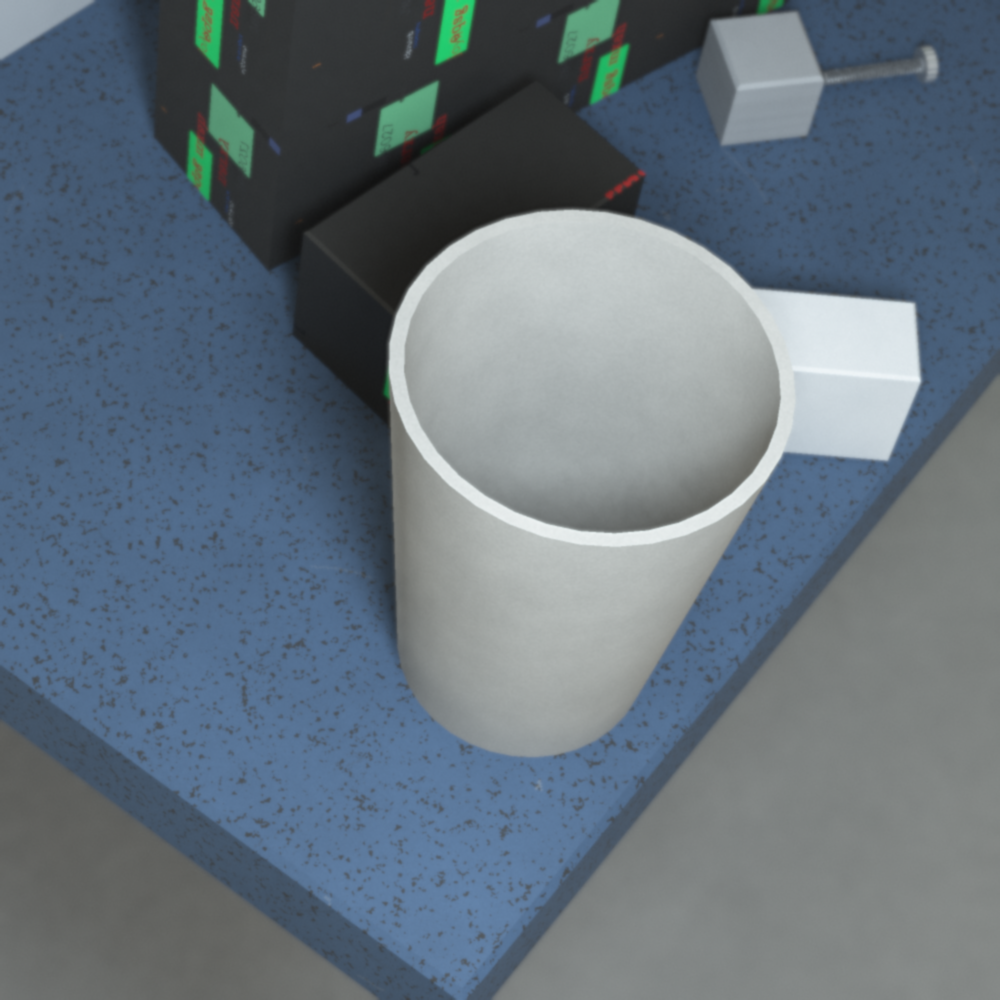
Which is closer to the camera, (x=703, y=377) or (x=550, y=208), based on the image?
(x=703, y=377)

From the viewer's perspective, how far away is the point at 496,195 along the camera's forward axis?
713 mm

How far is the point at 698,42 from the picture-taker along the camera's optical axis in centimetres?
79.9

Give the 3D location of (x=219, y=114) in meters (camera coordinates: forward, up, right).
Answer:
(0.723, 0.092, -0.067)

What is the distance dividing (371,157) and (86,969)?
739mm

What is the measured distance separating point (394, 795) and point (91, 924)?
0.763m

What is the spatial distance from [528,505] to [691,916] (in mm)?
779

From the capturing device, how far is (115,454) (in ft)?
2.330

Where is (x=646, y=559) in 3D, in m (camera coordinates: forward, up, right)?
(0.591, -0.012, 0.029)

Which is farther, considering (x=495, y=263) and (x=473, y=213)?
(x=473, y=213)

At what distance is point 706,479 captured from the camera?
0.651 m

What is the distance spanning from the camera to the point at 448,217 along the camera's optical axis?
708 millimetres

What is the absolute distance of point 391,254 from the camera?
0.700 m

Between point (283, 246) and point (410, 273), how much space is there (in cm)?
5.4

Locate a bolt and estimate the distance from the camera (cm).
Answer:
[916, 65], 80.1 cm

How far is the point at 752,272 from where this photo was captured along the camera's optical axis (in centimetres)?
76.4

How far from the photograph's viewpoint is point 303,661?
27.02 inches

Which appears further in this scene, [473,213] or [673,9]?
[673,9]
